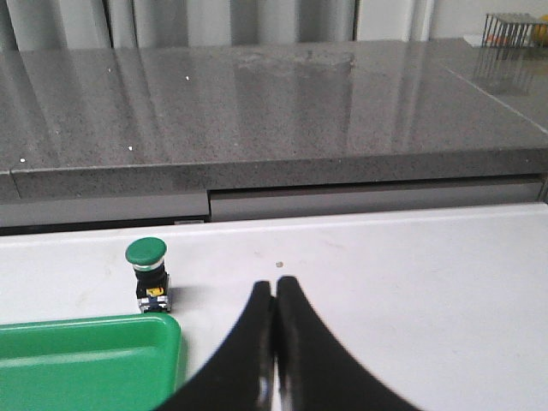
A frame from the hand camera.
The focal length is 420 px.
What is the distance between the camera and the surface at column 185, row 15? 104.3 cm.
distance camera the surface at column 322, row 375 7.0 cm.
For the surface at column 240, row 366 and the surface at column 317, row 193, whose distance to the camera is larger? The surface at column 317, row 193.
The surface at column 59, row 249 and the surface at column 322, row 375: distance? 53.6 cm.
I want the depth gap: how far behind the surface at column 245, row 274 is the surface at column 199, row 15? 54.8 cm.
